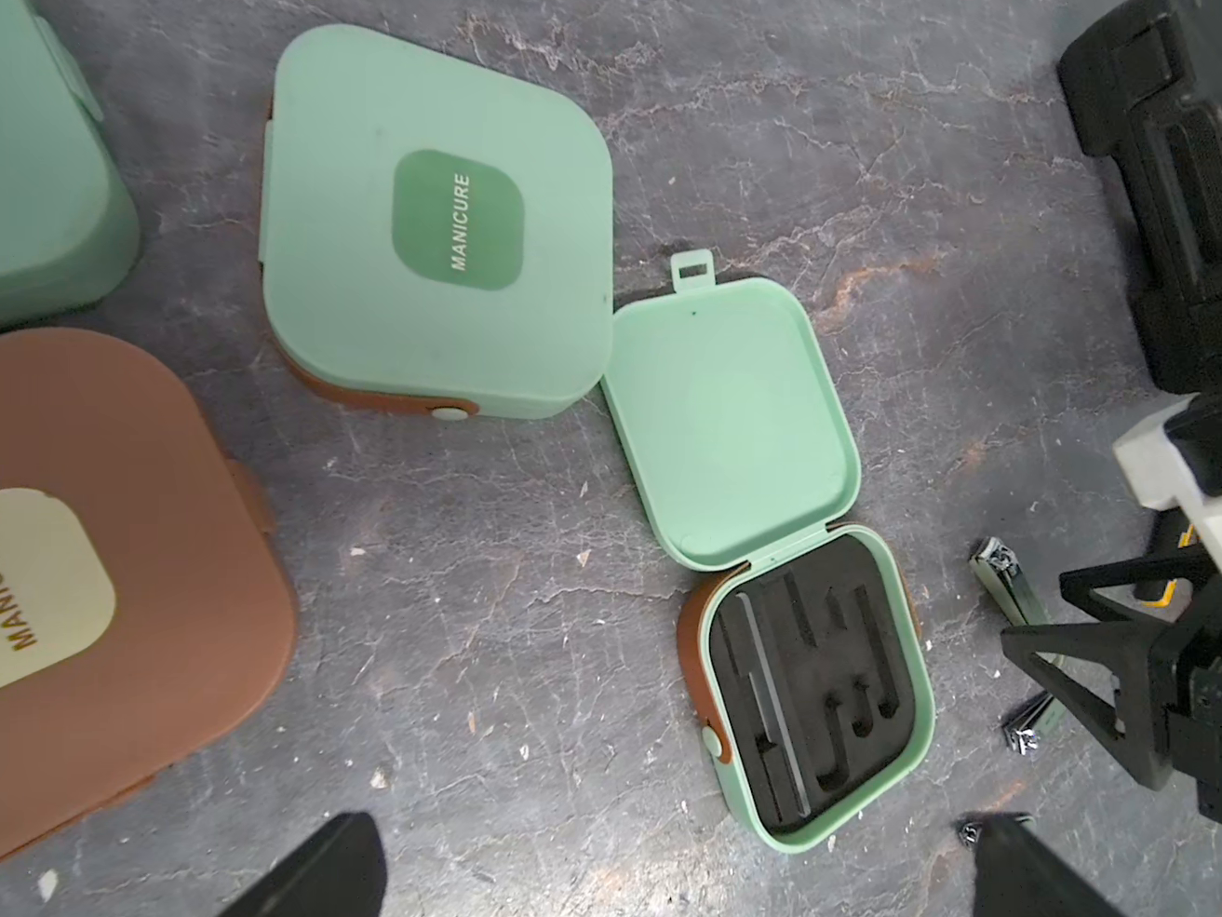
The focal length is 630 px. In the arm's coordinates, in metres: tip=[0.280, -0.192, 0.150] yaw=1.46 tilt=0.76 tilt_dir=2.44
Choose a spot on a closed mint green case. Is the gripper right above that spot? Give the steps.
Closed mint green case: at (437, 220)
Spot straight below the gripper: (486, 710)
Offset right in the image ≈ -0.027 m
Offset up in the image ≈ 0.148 m
Image right, in the arm's axes = (cos(yaw), sin(yaw)) = (cos(1.46), sin(1.46)) = (0.111, 0.994)
Image up, in the arm's axes = (-sin(yaw), cos(yaw)) = (-0.994, 0.111)
Move = offset right × image right + offset up × image up = -0.027 × (0.111, 0.994) + 0.148 × (-0.994, 0.111) = (-0.150, -0.010) m
Goal = tip + move = (0.280, -0.192) + (-0.150, -0.010) = (0.130, -0.202) m
Length of the move = √((-0.150)² + (-0.010)²) = 0.150 m
Lined up (within 0.02 m)? 0.150 ≥ 0.02, so no
